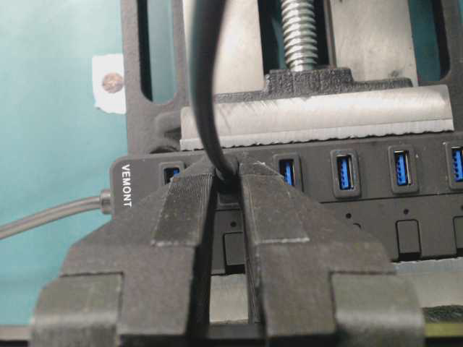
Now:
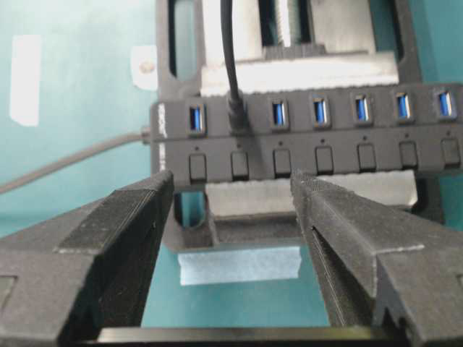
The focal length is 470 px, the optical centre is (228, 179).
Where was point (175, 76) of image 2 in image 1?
[149, 98]
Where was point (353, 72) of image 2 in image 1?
[391, 114]
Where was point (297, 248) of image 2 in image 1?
hidden
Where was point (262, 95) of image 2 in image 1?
[264, 147]
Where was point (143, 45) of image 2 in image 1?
[107, 54]
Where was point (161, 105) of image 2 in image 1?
[126, 167]
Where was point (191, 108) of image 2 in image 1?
[166, 169]
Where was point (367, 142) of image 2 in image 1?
[410, 218]
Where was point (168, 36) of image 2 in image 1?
[138, 43]
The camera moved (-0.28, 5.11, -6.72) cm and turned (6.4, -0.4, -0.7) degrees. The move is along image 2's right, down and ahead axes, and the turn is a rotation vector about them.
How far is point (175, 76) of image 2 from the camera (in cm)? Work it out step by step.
In image 1: (149, 98)
Lens distortion: small
Corrected for the turn = (149, 98) rotated by (-6.4, 0.4, 0.7) degrees = (154, 150)
Parallax in y = 150 - 76 = 74 px
Pixels from centre = 150 - 179 = -29 px
Depth = (focal length * move down - pixels from centre * move ahead) / parallax = (470 * 5.11 - (-29) * (-6.72)) / 74 = (2401.7 - 194.88) / 74 = 2206.82 / 74 = 29.8 cm
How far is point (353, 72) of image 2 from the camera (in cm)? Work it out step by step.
In image 1: (391, 114)
Lens distortion: small
Corrected for the turn = (391, 114) rotated by (-6.4, 0.4, 0.7) degrees = (394, 169)
Parallax in y = 169 - 72 = 97 px
Pixels from centre = 169 - 179 = -10 px
Depth = (focal length * move down - pixels from centre * move ahead) / parallax = (470 * 5.11 - (-10) * (-6.72)) / 97 = (2401.7 - 67.2) / 97 = 2334.5 / 97 = 24.1 cm
